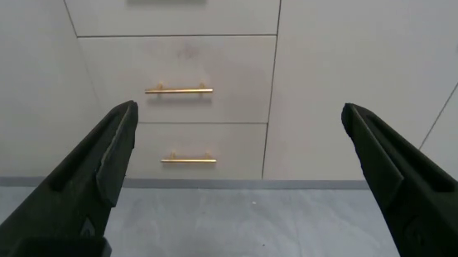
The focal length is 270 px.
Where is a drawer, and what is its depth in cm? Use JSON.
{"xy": [226, 5], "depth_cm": 51.0}
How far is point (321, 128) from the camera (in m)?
0.70
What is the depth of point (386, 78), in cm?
59.9
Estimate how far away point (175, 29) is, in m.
0.54
